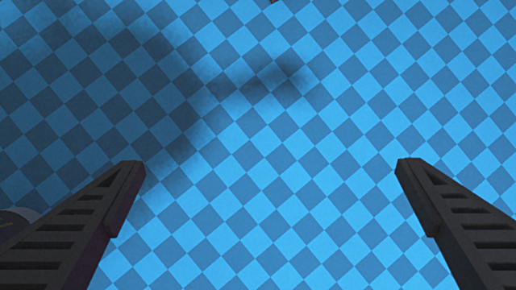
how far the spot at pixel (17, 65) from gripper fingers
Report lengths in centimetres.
19.8 cm.
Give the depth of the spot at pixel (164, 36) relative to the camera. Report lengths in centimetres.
I'd say 21.8 cm.
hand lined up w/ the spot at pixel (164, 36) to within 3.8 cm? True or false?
false
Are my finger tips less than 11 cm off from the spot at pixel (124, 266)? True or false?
false
